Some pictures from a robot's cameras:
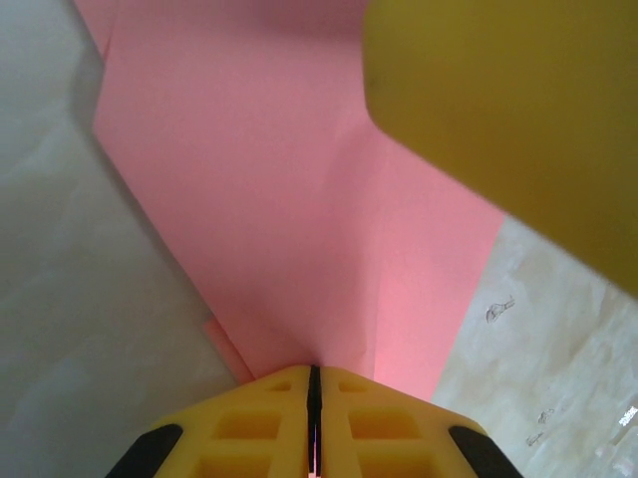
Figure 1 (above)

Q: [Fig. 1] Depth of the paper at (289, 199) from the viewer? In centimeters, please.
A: 8.1 centimeters
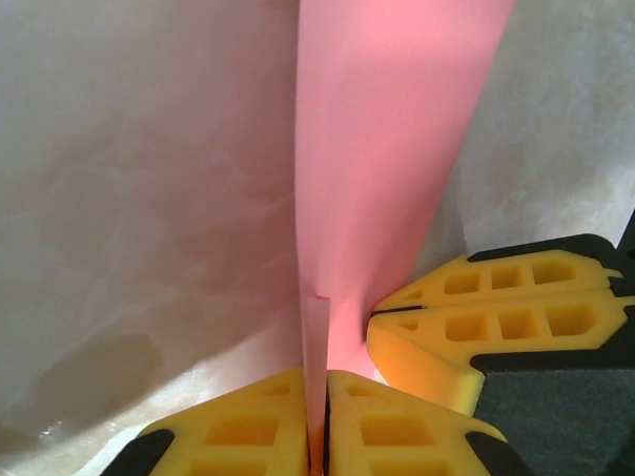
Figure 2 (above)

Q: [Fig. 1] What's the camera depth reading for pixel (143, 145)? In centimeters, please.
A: 6.6 centimeters
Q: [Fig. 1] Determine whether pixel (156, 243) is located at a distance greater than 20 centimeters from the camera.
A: No
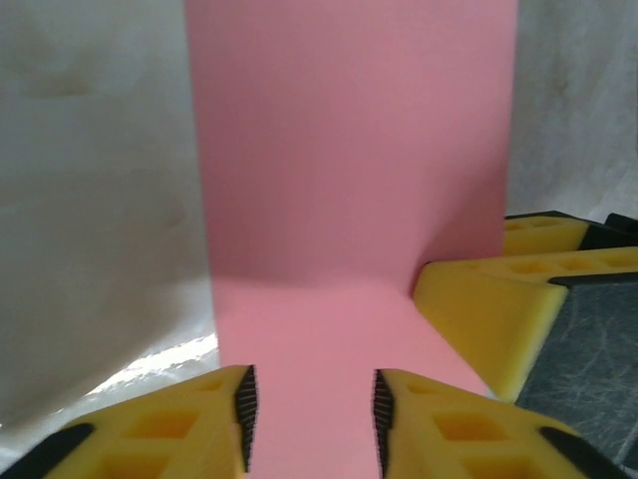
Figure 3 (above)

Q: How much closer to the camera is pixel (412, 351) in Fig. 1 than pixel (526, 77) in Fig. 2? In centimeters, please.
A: 3.7 centimeters
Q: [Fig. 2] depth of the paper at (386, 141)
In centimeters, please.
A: 11.6 centimeters
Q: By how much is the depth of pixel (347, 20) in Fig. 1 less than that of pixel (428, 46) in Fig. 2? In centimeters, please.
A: 3.8 centimeters
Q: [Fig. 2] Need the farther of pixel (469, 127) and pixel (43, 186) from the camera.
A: Pixel (469, 127)
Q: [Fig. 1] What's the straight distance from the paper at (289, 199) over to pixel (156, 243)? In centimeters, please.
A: 2.7 centimeters
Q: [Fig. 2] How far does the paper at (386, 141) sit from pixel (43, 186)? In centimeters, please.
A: 8.3 centimeters
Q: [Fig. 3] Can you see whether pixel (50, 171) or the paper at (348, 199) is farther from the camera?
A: The paper at (348, 199)
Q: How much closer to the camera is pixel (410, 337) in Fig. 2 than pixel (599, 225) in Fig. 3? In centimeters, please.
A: 3.4 centimeters
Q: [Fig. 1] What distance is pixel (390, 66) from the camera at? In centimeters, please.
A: 4.5 centimeters
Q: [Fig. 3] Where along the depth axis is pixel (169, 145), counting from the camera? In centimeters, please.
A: 9.4 centimeters
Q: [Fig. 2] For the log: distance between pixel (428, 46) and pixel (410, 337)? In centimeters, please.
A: 8.1 centimeters
